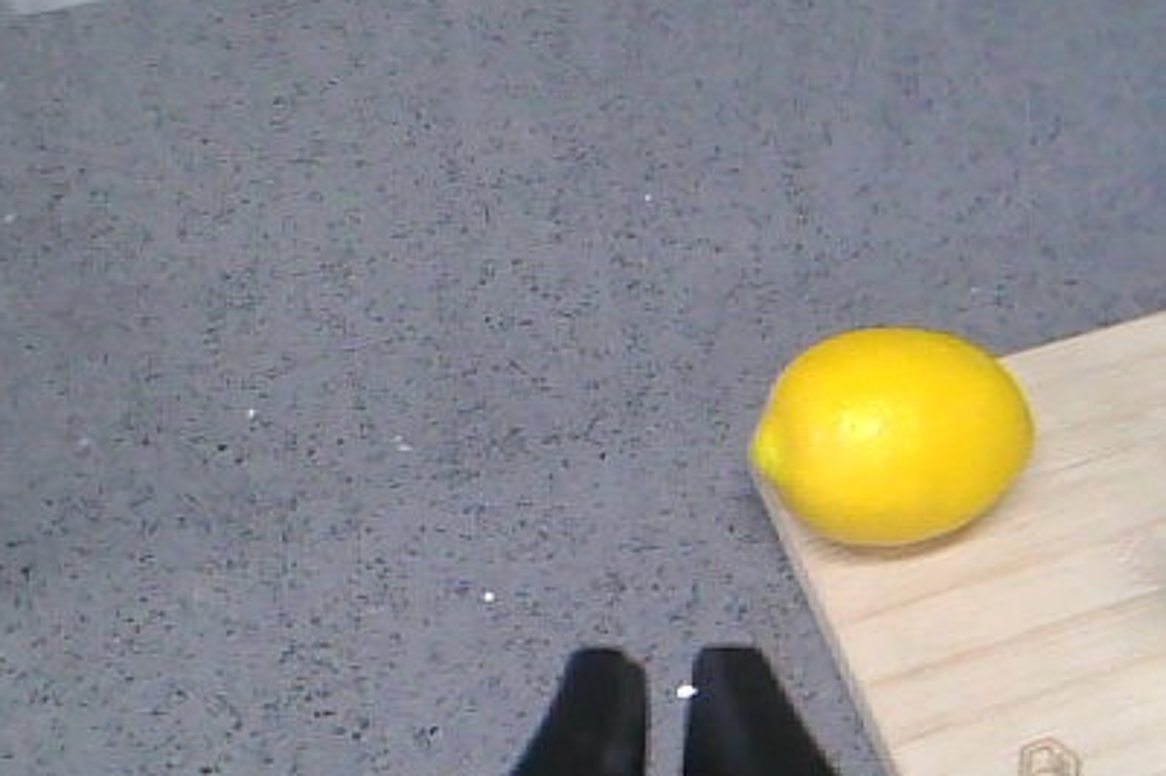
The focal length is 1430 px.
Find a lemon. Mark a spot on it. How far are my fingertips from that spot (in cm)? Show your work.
Where the fingertips would meet: pixel (665, 750), depth: about 11.6 cm
Lemon: pixel (891, 437), depth: about 40.5 cm
Forward = object depth - fingertip depth = 40.5 - 11.6 = 28.9 cm
Right of the fingertips: about 6.3 cm
Down from the fingertips: about -0.6 cm
Distance = sqrt(forward^2 + right^2 + down^2) = sqrt(28.9^2 + 6.3^2 + (-0.6)^2) = 29.6 cm
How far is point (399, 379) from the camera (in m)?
0.522
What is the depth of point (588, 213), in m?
0.574
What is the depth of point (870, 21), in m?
0.644
